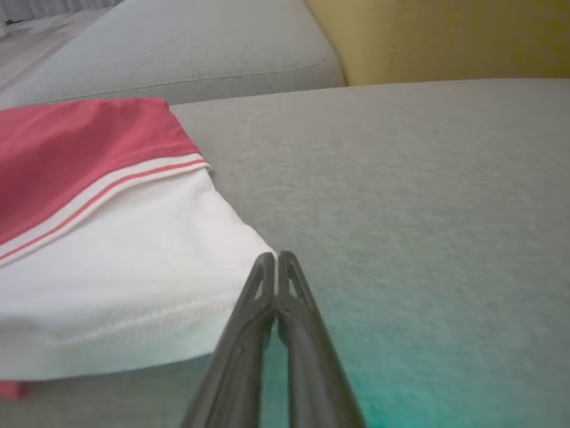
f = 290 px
Measured point to point, the garment at pixel x=69, y=255 and the spot at x=534, y=106 are 33.5 cm apart.
The distance from the spot at x=62, y=19 to the spot at x=321, y=15 is 328.9 cm.
In this image, the depth of the garment at pixel x=69, y=255 is roughly 12.8 cm.
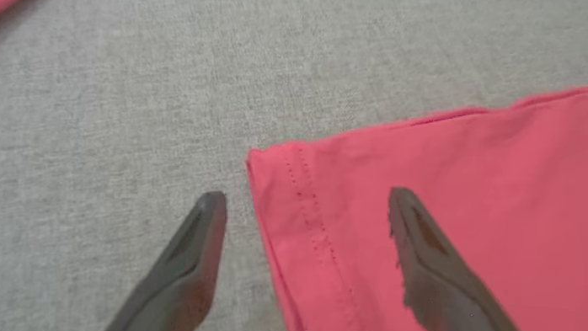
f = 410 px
Measured point to point, the spot at x=436, y=138 and the spot at x=545, y=135 are 4.4 cm apart.
The distance from the spot at x=454, y=285 to the spot at x=359, y=210 is 6.0 cm.
In this image, the depth of the spot at x=16, y=82 is roughly 15.5 cm.
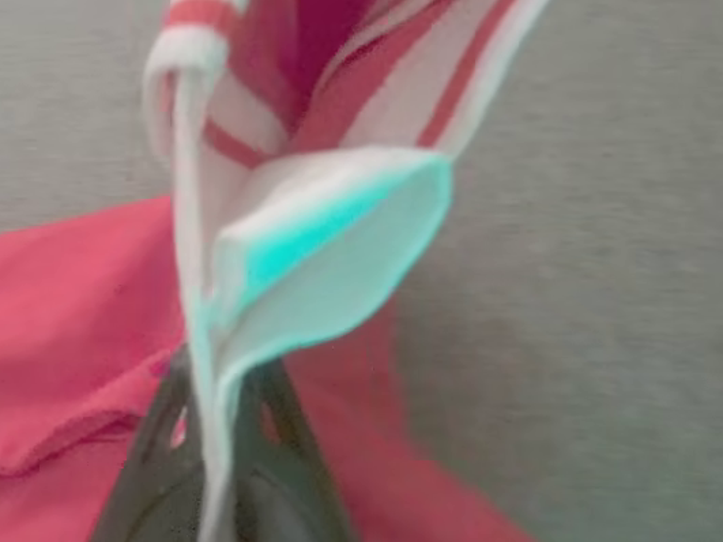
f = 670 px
Measured point to point, the spot at x=515, y=285 and the spot at x=29, y=228 are 15.7 cm apart.
The distance from the spot at x=607, y=194 to the spot at x=36, y=367 is 18.4 cm.
In this image, the depth of the spot at x=29, y=228 is roughly 21.2 cm.
